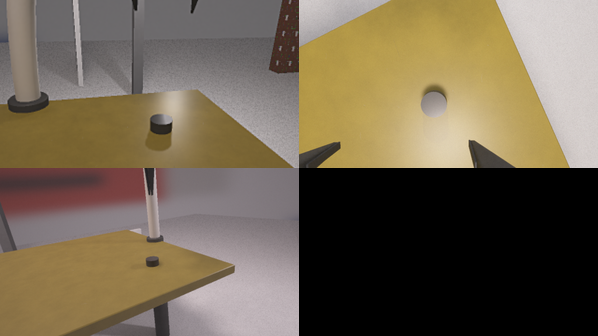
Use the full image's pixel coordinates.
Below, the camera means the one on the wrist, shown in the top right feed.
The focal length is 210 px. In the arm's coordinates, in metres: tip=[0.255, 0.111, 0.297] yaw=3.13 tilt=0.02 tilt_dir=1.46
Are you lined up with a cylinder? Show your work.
Cylinder: pixel (434, 103)
Spot straight below the gripper: (429, 96)
Error right in the picture: about 0.008 m
Error up in the picture: about -0.012 m
Picture right, in the arm's axes = (cos(yaw), sin(yaw)) = (cos(3.13), sin(3.13)) = (-1.000, 0.012)
Picture up, in the arm's axes = (-sin(yaw), cos(yaw)) = (-0.012, -1.000)
Move = error right * picture right + error up * picture up = 0.008 * (-1.000, 0.012) + (-0.012) * (-0.012, -1.000) = (-0.008, 0.012) m
Goal = tip + move = (0.255, 0.111) + (-0.008, 0.012) = (0.247, 0.123) m
Length of the move = sqrt((-0.008)^2 + 0.012^2) = 0.014 m
Lined up (within 0.02 m)? 0.014 < 0.02, so yes
